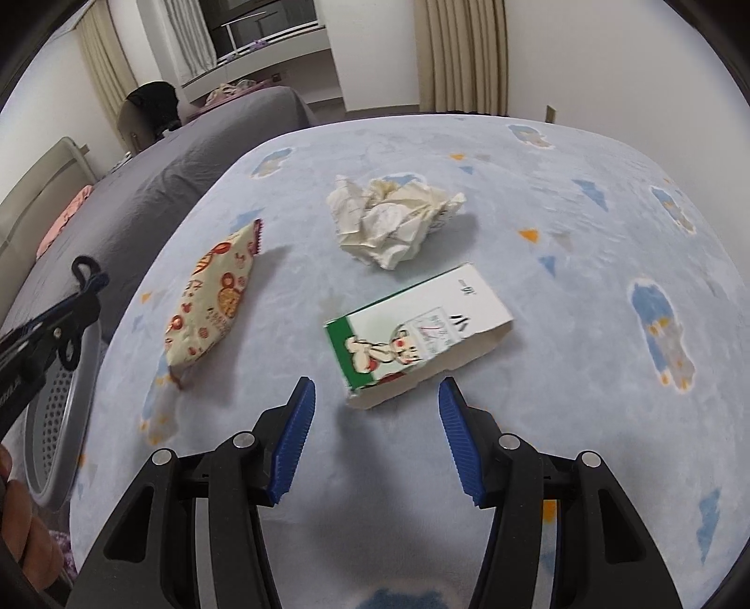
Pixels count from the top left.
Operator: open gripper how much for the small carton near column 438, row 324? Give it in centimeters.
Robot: ~4.1 centimeters.
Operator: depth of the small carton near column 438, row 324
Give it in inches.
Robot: ~4.8 inches.
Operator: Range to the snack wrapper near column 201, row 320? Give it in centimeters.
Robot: ~14.7 centimeters.
